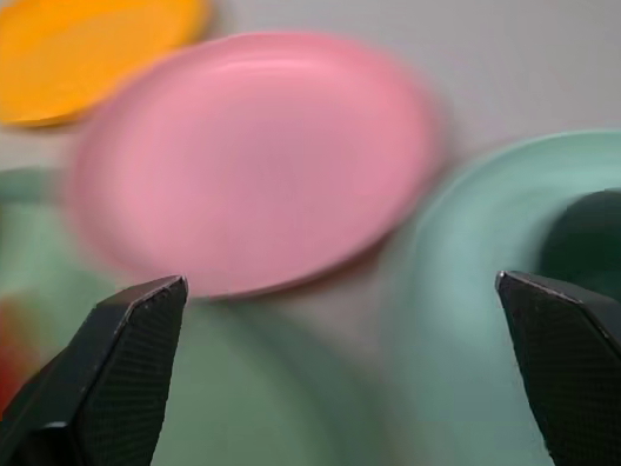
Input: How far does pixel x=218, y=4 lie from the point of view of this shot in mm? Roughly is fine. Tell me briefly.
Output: About 381 millimeters.
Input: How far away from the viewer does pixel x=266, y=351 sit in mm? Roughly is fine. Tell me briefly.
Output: Close to 186 millimeters.
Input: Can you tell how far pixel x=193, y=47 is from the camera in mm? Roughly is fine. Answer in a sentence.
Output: The depth is 303 millimeters.
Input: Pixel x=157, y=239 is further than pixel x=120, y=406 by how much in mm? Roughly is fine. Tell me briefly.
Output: Something like 167 millimeters.
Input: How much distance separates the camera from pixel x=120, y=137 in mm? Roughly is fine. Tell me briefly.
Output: 274 millimeters, roughly.
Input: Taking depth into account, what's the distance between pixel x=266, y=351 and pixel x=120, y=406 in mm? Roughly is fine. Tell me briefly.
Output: Roughly 123 millimeters.
